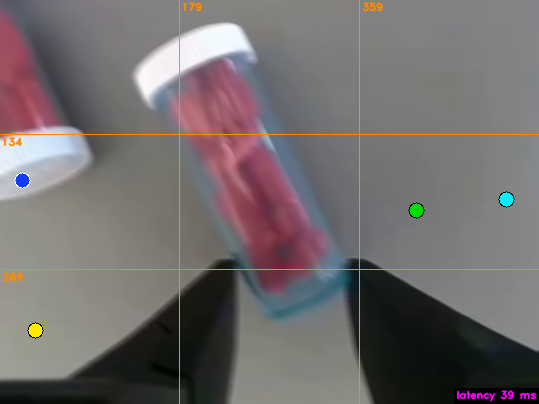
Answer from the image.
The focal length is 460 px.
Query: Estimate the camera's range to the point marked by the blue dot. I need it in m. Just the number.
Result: 0.106
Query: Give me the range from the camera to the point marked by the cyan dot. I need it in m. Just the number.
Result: 0.115
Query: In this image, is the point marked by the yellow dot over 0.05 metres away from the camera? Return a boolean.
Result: True
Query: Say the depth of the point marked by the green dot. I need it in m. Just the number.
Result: 0.116
